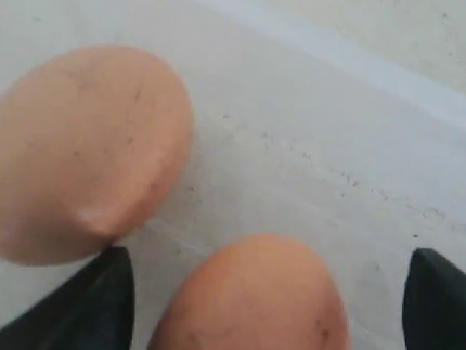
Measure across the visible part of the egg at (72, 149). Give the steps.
Actual size: about 4.3 cm
Opposite edges: (26, 75), (125, 233)
Size in the image = sqrt((125 - 26)^2 + (233 - 75)^2) = 186 px
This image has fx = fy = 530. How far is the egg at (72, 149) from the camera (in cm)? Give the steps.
Depth = focal length * actual size / size in the image = 530 * 4.3 / 186 = 12.3 cm
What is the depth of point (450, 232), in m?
0.16
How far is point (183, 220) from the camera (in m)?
0.15
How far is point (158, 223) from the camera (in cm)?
15.2
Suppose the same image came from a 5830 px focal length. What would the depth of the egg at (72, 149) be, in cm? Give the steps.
Depth = focal length * actual size / size in the image = 5830 * 4.3 / 186 = 134.8 cm
